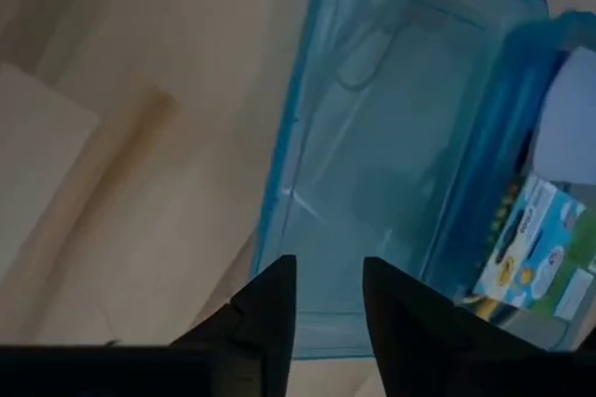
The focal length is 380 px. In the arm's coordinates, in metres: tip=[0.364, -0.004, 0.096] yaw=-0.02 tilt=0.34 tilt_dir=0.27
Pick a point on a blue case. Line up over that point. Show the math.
Blue case: pixel (474, 248)
Going straight down, the gripper lands at: (259, 203)
Offset right in the picture ~ 0.114 m
Offset up in the picture ~ -0.028 m
Picture right, in the arm's axes = (cos(yaw), sin(yaw)) = (cos(-0.02), sin(-0.02)) = (1.000, -0.020)
Picture up, in the arm's axes = (-sin(yaw), cos(yaw)) = (0.020, 1.000)
Move = offset right * picture right + offset up * picture up = 0.114 * (1.000, -0.020) + (-0.028) * (0.020, 1.000) = (0.113, -0.030) m
Target = tip + move = (0.364, -0.004) + (0.113, -0.030) = (0.477, -0.034) m
Length of the move = sqrt(0.113**2 + (-0.030)**2) = 0.117 m
Lined up to begin with (within 0.02 m)? 0.117 >= 0.02, so no
